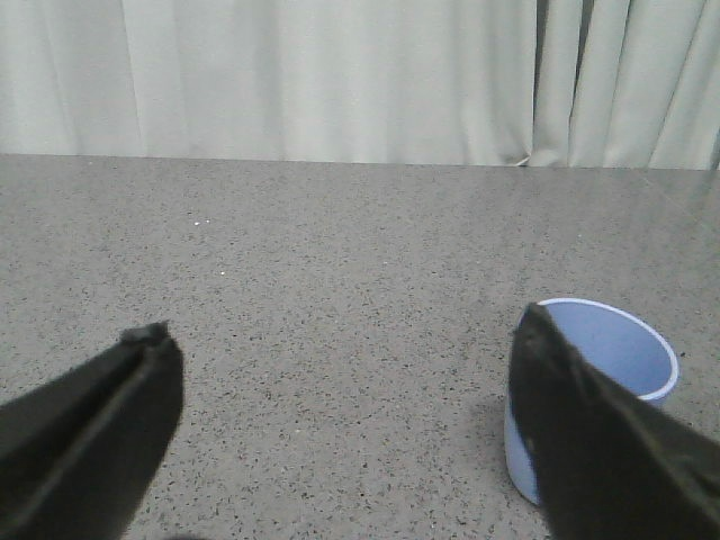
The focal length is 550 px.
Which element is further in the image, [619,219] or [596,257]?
[619,219]

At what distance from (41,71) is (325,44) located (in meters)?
0.351

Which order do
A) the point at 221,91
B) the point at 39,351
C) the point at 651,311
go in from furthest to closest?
the point at 221,91
the point at 651,311
the point at 39,351

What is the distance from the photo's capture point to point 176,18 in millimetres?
656

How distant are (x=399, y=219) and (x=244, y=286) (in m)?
0.207

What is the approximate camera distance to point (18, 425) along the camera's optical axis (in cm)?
6.8

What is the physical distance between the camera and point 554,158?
782mm

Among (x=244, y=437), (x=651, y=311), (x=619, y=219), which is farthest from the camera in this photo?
(x=619, y=219)

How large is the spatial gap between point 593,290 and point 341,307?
0.239 meters

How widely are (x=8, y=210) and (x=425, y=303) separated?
18.14 inches

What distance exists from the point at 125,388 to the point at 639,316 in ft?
1.620

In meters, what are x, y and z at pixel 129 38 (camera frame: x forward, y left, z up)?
(0.668, 0.277, 0.248)

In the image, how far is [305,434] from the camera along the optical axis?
14.14 inches

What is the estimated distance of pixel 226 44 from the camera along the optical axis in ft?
2.222

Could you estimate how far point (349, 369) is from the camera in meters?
0.413

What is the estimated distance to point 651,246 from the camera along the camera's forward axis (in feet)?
1.963

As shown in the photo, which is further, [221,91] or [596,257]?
[221,91]

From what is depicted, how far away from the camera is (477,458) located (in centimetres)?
34.9

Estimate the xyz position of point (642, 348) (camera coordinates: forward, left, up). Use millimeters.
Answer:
(305, -154, -57)

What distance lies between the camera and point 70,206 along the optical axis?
2.018 feet

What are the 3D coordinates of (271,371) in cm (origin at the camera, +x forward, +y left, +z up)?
(40.7, 6.6, -9.3)

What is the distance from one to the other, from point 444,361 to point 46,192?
502 mm

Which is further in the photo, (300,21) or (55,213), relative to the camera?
(300,21)
